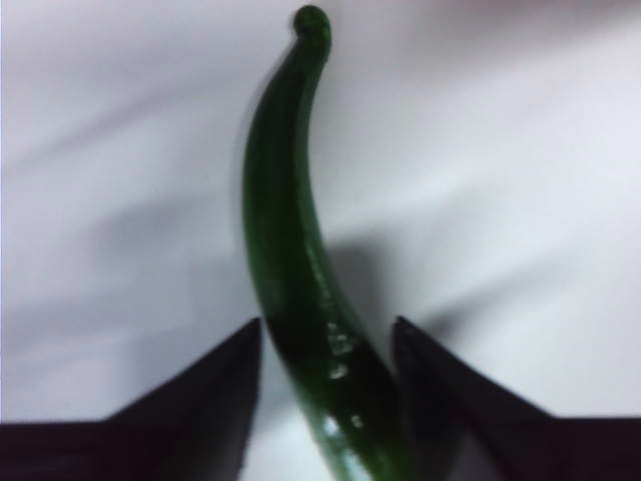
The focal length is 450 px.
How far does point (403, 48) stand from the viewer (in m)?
0.14

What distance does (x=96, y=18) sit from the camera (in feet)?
0.45

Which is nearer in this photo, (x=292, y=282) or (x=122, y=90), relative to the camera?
(x=292, y=282)

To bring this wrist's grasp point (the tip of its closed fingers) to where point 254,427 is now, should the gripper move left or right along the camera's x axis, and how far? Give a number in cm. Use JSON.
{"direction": "left", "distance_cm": 2.4}

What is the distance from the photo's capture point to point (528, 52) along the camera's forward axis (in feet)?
0.48

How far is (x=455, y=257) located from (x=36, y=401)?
14.0 centimetres

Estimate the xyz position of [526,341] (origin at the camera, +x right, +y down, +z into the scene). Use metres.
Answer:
(0.068, 0.035, 0.158)

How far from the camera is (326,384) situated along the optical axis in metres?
0.11

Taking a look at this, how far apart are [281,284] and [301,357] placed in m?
0.02

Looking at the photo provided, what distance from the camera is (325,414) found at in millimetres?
113

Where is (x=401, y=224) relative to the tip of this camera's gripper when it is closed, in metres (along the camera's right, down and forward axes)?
(0.024, -0.032, 0.014)

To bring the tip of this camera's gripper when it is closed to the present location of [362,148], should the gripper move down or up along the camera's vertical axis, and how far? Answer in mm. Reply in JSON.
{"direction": "up", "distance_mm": 56}

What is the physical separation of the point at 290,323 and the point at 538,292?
92mm

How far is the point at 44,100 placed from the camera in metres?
0.14

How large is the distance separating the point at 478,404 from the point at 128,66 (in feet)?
0.43

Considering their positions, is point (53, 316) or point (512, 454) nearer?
point (512, 454)

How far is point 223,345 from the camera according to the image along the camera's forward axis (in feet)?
0.36

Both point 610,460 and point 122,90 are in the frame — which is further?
point 122,90

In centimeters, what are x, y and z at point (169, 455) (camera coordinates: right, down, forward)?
(-2.5, 3.4, 7.2)

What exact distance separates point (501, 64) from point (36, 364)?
173 mm

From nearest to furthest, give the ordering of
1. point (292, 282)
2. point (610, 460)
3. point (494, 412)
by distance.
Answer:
point (610, 460) → point (494, 412) → point (292, 282)

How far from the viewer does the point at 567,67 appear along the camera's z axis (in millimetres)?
147

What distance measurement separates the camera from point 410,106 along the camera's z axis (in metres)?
0.14

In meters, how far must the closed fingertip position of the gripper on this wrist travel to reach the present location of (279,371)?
0.03

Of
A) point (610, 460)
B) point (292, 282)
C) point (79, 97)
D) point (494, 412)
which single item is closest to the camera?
point (610, 460)

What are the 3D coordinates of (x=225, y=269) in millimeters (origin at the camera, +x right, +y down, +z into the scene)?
(-33, 9, 145)

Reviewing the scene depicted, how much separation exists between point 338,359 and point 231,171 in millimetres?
68
